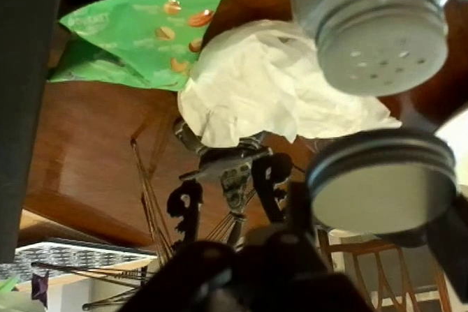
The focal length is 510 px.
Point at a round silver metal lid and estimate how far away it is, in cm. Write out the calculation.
Position in the image: (381, 174)
Edges: (309, 190), (453, 173)
Span in pixels = sqrt((453 - 309)^2 + (190 - 173)^2) = 145 px
Real span: about 3.9 cm
Depth = focal length * real span / span in pixels = 510 * 3.9 / 145 = 13.7 cm
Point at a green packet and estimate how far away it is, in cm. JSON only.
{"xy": [136, 43], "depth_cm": 27.4}
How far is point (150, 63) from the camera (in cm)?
28.5
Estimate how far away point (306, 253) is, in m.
0.119
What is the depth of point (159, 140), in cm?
42.9
